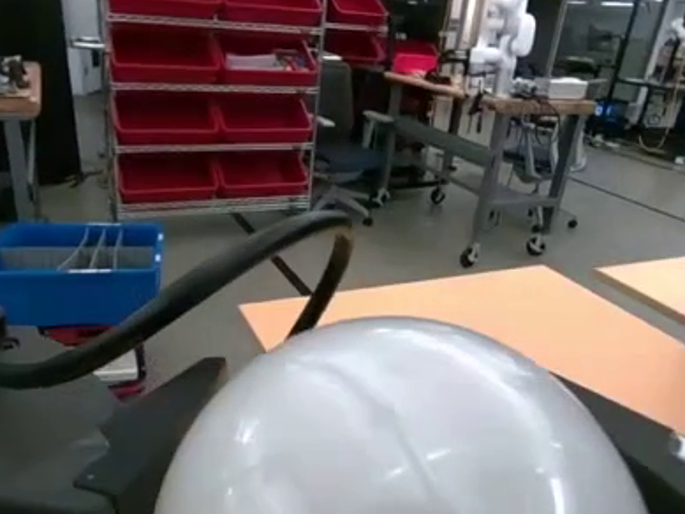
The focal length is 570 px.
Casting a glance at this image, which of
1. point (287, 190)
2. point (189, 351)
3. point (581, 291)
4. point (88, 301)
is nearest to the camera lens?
point (581, 291)

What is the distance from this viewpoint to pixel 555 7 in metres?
5.106

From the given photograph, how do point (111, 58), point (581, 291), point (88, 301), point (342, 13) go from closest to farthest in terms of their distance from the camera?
point (581, 291), point (88, 301), point (111, 58), point (342, 13)

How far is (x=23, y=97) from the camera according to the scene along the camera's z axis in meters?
1.980

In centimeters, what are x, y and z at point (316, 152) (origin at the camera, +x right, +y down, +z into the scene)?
(-18.1, -69.3, 382.4)

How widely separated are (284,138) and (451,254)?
4.132 feet

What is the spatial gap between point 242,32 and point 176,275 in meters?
1.403

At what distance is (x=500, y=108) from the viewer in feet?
10.432

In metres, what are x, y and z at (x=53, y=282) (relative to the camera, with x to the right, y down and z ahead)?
(-0.926, 0.082, 1.773)

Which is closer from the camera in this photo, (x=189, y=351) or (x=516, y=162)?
(x=189, y=351)

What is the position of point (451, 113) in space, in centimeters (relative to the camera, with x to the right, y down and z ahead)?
(68.0, -89.9, 366.3)

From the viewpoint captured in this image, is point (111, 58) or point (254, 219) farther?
point (254, 219)

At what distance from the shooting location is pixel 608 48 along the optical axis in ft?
19.732

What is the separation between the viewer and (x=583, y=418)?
0.076 meters

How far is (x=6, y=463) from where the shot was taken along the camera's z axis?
0.148 m

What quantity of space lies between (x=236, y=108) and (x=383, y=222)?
129.8 cm

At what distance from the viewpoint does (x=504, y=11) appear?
3.003m

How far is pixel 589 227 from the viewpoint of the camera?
4218 millimetres

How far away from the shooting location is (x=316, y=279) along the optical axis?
3.170 m

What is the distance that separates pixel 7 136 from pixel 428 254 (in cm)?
239.5

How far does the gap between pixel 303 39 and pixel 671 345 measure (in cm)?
289.3

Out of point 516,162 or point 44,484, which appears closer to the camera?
point 44,484

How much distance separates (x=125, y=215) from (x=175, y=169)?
395 millimetres
